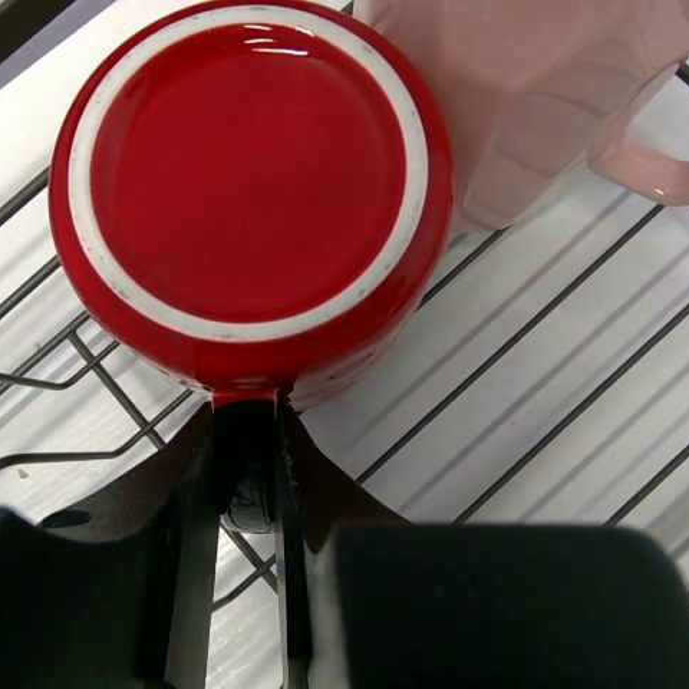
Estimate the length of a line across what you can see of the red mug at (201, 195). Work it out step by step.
True span ≈ 7.8 cm
Edges: (49, 195), (452, 195)
Apparent span = 452 − 49 = 403 px
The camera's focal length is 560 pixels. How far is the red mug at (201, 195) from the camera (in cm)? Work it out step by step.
Distance from the camera = focal length × true span / apparent span = 560 × 7.8 / 403 = 10.8 cm
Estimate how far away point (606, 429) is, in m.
0.196
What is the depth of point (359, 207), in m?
0.105
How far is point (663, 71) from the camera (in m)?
0.118
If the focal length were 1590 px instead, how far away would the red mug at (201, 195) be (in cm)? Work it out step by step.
Distance from the camera = focal length × true span / apparent span = 1590 × 7.8 / 403 = 30.8 cm
